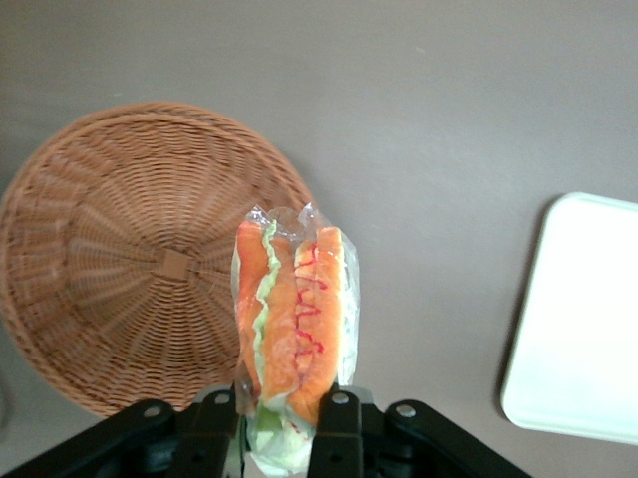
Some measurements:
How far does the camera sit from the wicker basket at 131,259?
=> 37.4 cm
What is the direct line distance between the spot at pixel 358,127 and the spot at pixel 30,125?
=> 31.6 cm
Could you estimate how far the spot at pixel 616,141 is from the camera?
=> 41.1 cm
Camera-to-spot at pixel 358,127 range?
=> 39.0 cm
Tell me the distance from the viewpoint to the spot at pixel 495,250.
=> 41.6 cm
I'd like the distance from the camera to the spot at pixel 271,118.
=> 38.3 cm
